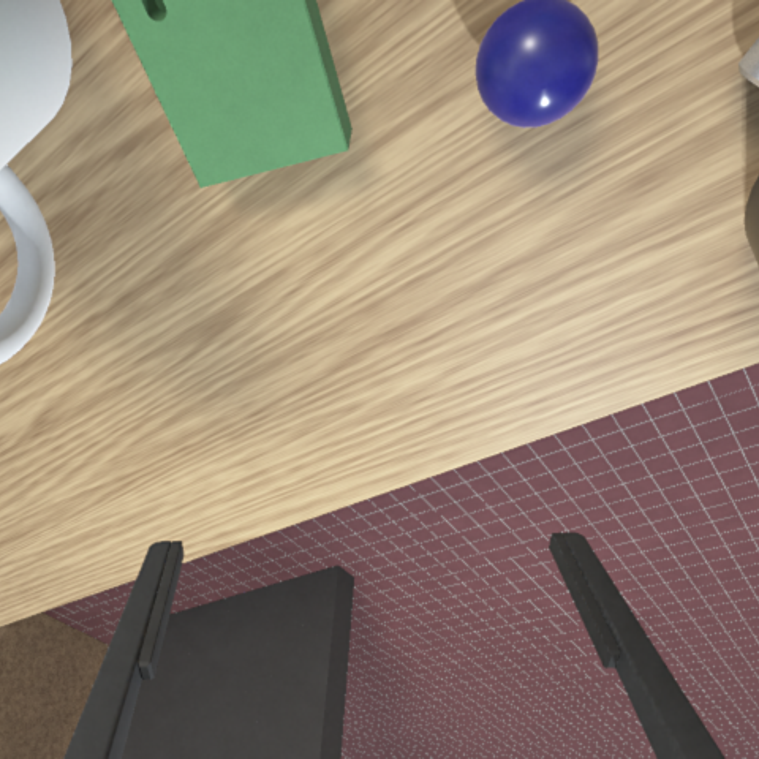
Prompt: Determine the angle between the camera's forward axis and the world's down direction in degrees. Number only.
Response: 44

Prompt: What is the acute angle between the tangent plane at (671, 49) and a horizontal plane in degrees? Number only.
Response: 0

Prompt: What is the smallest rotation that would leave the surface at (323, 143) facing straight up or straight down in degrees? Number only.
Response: 0

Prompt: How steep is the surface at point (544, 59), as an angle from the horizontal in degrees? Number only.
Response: 22

